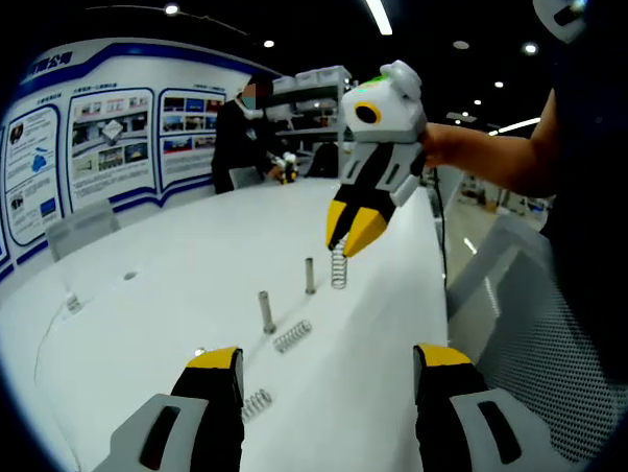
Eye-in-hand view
**How far is the surface at (300, 90) from where the picture was taken, in inches? A rough figure will do.**
85 inches

**Between the surface at (378, 384) and the surface at (163, 229), what's closest to the camera?**
the surface at (378, 384)

**Taking depth into account, what's the distance between the surface at (343, 355) and the surface at (378, 384), in inches? A rough figure will do.**
2 inches

**what is distance of the surface at (167, 319) to the camera
In inches, please. A rough figure will do.**
10 inches

**Is it the case that the surface at (270, 366) lies farther from the camera than the surface at (264, 189)? Reply YES or NO.**
NO

**depth from camera for the surface at (343, 355)
In inches, please. A rough figure will do.**
9 inches

